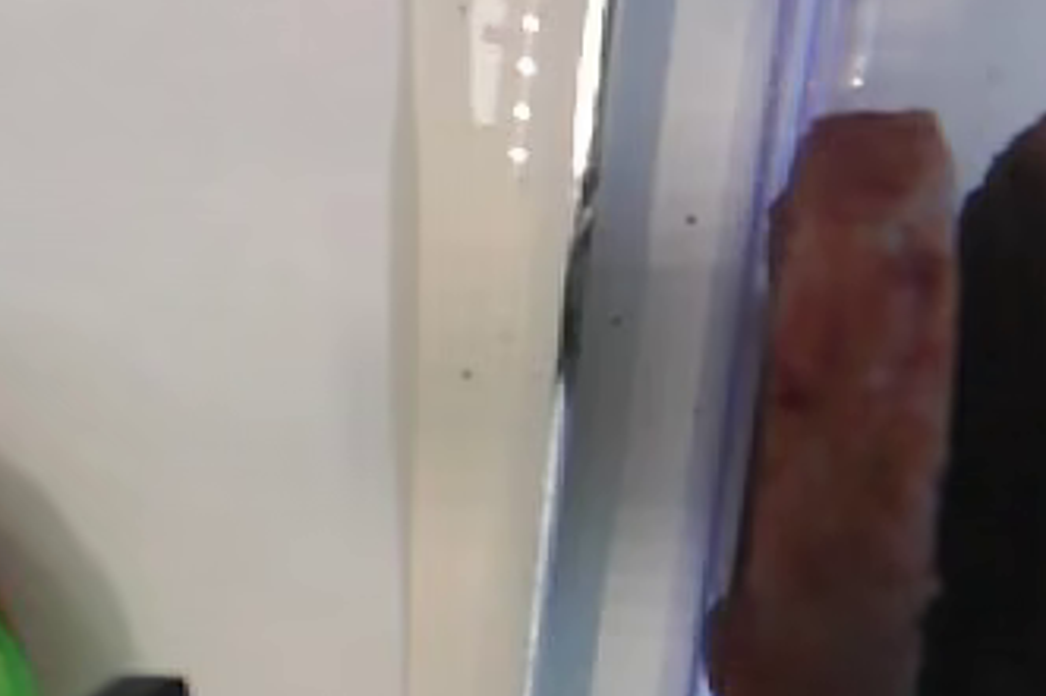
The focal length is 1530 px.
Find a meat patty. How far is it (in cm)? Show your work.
Pixel: (814, 618)
Edge pixels: (744, 519), (934, 548)
Apparent size = sqrt((934 - 744)^2 + (548 - 519)^2) = 192 px
Actual size: about 1.6 cm
Distance from the camera = focal length * actual size / apparent size = 1530 * 1.6 / 192 = 12.8 cm
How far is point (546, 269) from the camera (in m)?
0.209
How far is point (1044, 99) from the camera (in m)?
0.201
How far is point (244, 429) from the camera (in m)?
0.218
